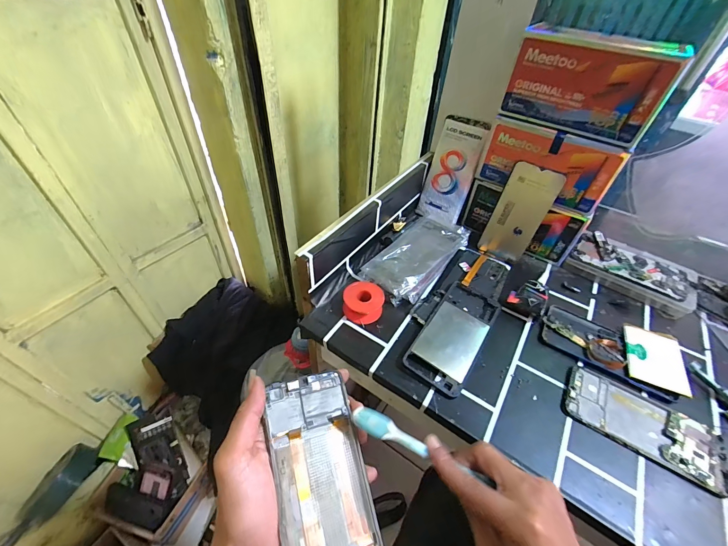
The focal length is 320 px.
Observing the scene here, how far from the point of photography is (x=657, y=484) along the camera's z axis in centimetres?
31.4

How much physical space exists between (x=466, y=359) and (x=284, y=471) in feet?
0.792

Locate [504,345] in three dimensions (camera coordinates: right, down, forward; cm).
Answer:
(18.1, 9.3, 41.2)

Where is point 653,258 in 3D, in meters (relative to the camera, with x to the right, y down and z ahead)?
(0.458, -0.024, 0.505)

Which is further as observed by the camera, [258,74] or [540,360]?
[258,74]

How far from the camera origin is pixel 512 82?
424 millimetres

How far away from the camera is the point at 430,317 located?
16.81 inches

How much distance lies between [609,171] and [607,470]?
0.350 meters

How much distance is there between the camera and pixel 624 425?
0.349m

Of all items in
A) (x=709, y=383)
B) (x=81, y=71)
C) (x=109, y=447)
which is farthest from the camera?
(x=109, y=447)

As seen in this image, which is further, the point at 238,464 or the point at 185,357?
the point at 185,357

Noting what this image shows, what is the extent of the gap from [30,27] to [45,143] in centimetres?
17.4

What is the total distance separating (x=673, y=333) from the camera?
0.423m

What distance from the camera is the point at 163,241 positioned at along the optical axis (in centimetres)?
83.5

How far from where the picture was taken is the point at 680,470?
1.045ft

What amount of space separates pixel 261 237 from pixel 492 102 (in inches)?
26.02

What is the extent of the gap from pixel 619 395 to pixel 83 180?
3.137ft

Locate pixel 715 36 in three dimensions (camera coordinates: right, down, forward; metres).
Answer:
(0.590, -0.396, 0.535)

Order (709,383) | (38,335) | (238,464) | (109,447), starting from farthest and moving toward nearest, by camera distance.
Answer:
(109,447)
(38,335)
(709,383)
(238,464)

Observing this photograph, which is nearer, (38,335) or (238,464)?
(238,464)

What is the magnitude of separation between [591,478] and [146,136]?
0.945m

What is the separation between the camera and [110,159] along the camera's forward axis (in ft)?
2.177

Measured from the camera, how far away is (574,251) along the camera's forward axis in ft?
1.675
